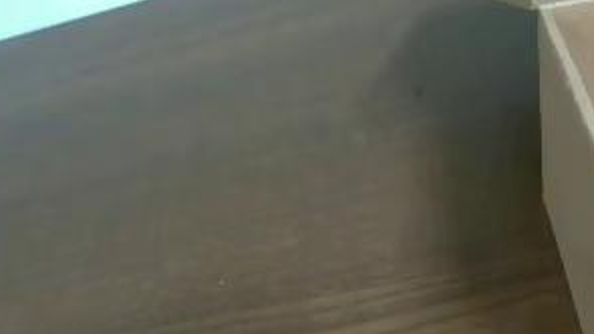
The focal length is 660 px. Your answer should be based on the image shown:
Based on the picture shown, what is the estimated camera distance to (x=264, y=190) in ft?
1.216

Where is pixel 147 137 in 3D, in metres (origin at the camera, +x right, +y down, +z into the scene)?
(-0.098, -0.019, 0.446)

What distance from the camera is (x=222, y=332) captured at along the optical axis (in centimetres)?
30.3

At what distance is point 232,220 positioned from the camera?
1.177 ft

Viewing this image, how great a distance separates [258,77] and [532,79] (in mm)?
188

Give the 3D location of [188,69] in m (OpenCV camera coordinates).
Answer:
(-0.080, -0.073, 0.501)

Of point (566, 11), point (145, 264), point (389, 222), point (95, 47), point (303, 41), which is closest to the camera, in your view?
point (566, 11)

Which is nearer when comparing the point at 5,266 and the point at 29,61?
the point at 5,266

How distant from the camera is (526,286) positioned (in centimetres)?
27.3

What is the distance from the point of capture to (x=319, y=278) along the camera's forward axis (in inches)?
12.26

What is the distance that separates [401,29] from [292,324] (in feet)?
0.813

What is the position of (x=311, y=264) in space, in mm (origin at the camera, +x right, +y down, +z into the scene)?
(8, 48, 320)

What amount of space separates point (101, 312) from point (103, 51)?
291mm

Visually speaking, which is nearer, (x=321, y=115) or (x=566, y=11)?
(x=566, y=11)

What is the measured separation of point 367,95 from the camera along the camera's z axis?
412 millimetres

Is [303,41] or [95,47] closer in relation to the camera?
[303,41]

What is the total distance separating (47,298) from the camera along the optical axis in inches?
13.98

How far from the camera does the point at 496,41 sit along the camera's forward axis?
0.418 m

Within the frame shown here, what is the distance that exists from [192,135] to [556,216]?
243 mm

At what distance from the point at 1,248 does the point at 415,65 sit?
0.907 feet

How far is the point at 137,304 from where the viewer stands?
33.2 cm

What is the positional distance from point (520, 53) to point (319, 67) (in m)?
0.135

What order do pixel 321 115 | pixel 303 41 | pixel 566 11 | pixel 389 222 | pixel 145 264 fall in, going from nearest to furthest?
pixel 566 11 < pixel 389 222 < pixel 145 264 < pixel 321 115 < pixel 303 41
